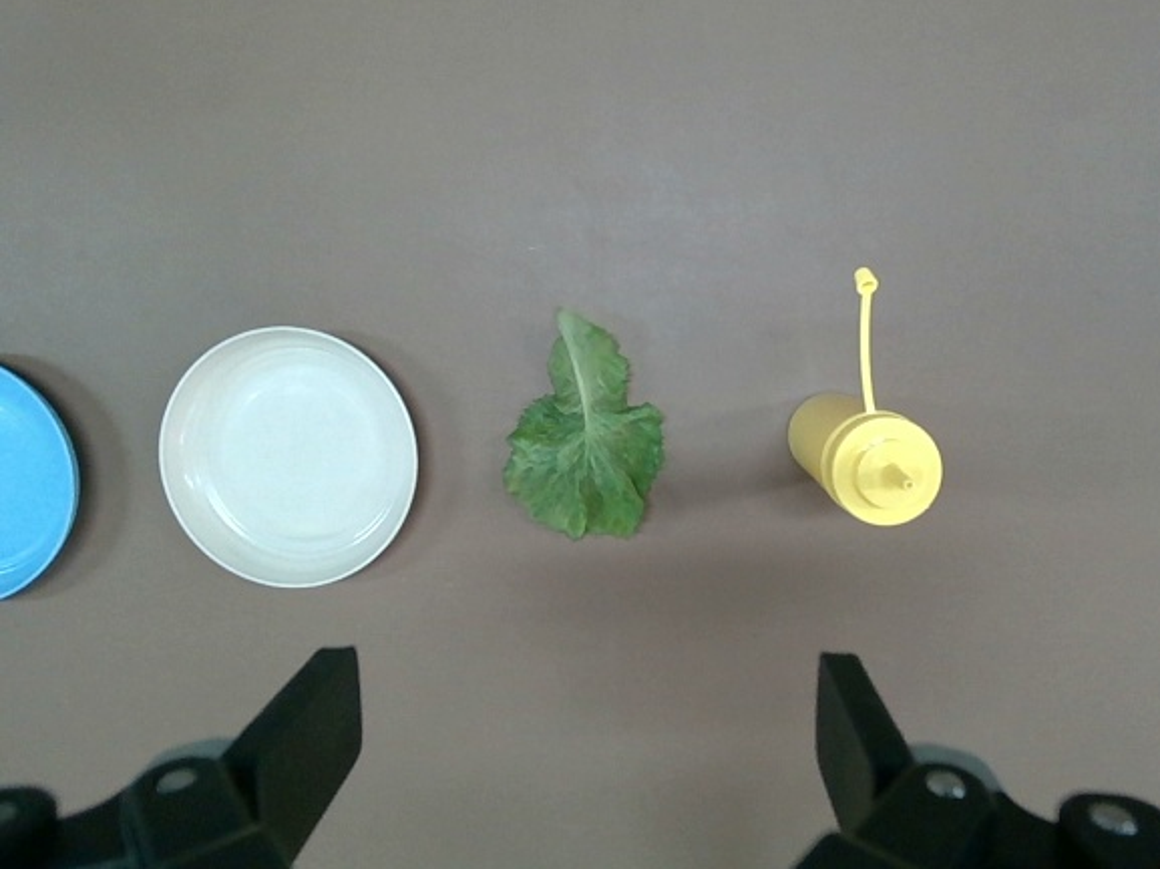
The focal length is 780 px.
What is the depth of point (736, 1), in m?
0.57
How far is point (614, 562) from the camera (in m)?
0.61
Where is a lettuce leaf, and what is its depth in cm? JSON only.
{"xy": [588, 451], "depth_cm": 58.0}
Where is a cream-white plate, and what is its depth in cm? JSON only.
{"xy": [288, 435], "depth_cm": 59.9}
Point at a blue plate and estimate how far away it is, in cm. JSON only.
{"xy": [37, 457], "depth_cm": 59.6}
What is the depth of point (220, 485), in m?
0.60
